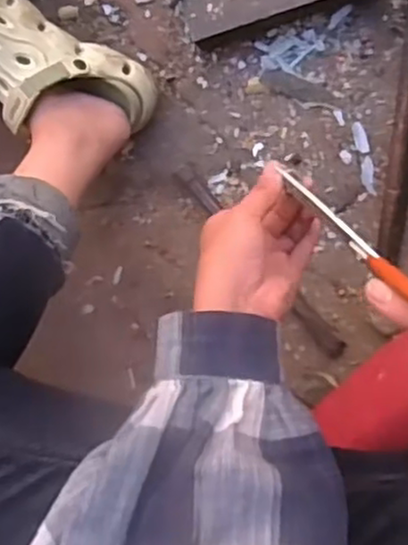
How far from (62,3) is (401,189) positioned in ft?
1.460

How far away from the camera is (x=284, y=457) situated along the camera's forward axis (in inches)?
15.76

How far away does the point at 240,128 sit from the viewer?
0.776 meters

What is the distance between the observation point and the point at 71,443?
0.466m

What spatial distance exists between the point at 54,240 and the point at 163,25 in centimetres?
32.0

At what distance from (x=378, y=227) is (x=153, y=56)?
1.057ft

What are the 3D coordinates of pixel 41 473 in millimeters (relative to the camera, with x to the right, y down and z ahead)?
(-102, 122, 446)

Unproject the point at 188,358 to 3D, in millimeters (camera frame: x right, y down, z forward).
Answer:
(-10, 49, 423)

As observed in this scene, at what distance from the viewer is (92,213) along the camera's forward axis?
821mm

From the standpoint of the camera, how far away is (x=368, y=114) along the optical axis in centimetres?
75.1

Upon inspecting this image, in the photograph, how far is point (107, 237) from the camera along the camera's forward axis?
82.6cm

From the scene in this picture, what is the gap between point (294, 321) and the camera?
0.805 m

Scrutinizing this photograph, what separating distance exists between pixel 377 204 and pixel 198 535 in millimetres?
482

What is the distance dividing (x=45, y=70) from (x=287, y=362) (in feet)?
1.363

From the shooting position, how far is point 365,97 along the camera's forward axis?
2.455ft

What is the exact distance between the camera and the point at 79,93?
2.318 feet

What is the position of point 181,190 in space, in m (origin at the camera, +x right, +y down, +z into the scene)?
(-0.027, -0.099, 0.805)

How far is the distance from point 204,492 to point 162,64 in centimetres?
53.3
